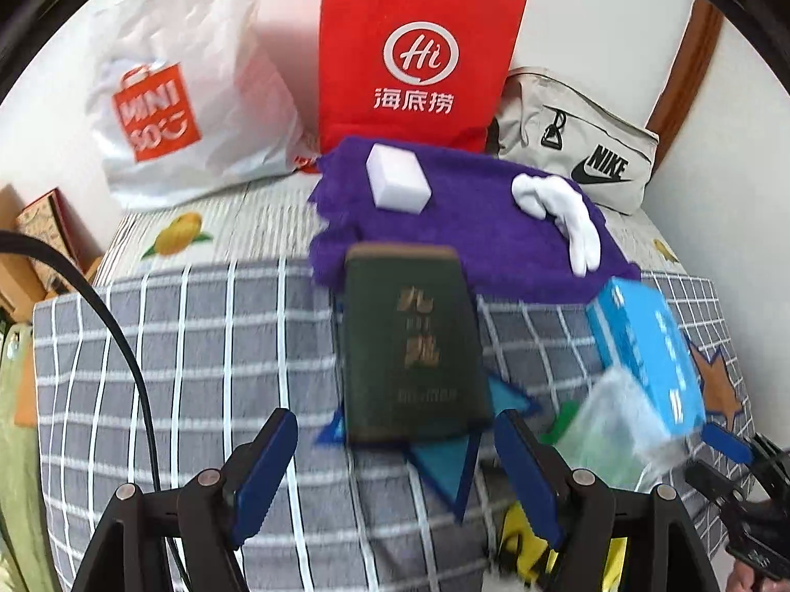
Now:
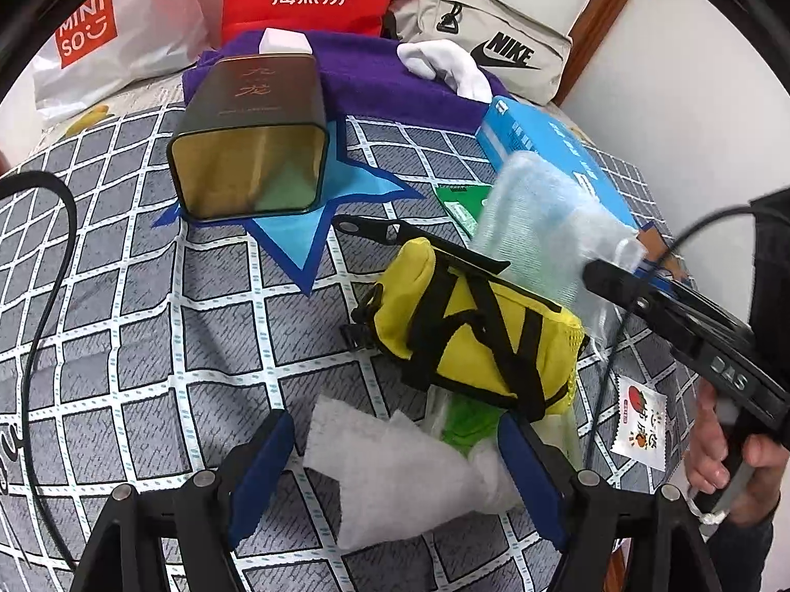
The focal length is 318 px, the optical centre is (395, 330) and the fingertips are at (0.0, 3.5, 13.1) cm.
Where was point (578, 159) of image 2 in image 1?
[674, 366]
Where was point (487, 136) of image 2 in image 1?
[598, 318]
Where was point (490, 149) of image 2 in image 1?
[598, 330]
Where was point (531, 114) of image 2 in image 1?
[640, 301]
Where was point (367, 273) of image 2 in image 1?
[501, 499]
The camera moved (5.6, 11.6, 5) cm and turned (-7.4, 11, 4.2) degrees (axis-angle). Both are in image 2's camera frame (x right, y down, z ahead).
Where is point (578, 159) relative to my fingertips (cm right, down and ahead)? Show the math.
Same point in image 1: (674, 366)
Lens distortion: too large to triangulate
Estimated depth ≈ 19.1 cm
Right of the camera ≈ 14.3 cm
Down from the camera ≈ -13.3 cm
From the fingertips = (right, down, depth) − fingertips = (14.3, -13.3, 19.1) − (0.0, 3.5, 13.1) = (14.3, -16.8, 6.0) cm
If I closed now, would that point be between the fingertips? no
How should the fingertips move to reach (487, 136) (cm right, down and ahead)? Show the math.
Same point in image 1: (598, 318)
Lens distortion: too large to triangulate
Estimated depth ≈ 24.7 cm
Right of the camera ≈ 8.6 cm
Down from the camera ≈ -18.1 cm
From the fingertips = (right, down, depth) − fingertips = (8.6, -18.1, 24.7) − (0.0, 3.5, 13.1) = (8.6, -21.6, 11.6) cm
If I closed now, would that point be between the fingertips? no
